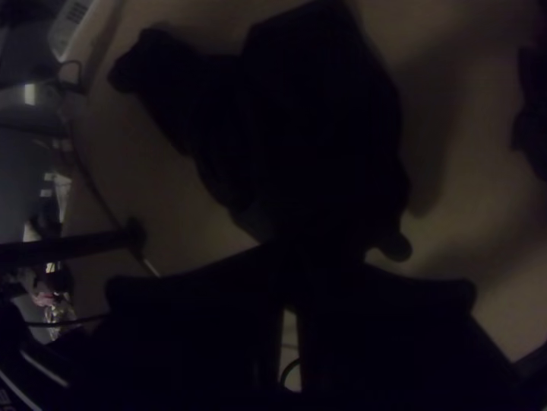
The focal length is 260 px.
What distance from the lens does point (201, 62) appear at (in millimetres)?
295

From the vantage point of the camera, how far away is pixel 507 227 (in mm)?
189

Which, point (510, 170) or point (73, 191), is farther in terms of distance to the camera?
point (73, 191)

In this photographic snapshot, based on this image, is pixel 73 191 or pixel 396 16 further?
pixel 73 191

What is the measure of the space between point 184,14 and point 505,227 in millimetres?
521

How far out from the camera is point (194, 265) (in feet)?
1.062

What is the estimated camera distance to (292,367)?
0.282 meters

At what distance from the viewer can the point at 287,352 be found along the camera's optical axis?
0.284 metres

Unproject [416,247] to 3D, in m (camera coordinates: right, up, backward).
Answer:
(0.139, -0.045, -0.228)

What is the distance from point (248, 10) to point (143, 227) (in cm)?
34.0

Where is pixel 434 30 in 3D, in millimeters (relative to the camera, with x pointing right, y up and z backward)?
(175, 188, -197)

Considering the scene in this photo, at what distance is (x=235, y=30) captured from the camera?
28.2 cm

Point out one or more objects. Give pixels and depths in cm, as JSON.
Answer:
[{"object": "dark cloth", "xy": [315, 129], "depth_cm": 19.8}]

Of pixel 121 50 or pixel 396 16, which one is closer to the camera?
pixel 396 16

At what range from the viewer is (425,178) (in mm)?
221

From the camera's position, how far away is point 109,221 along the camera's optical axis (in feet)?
1.277

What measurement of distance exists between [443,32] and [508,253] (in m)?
0.253

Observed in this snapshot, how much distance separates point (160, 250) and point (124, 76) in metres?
0.286
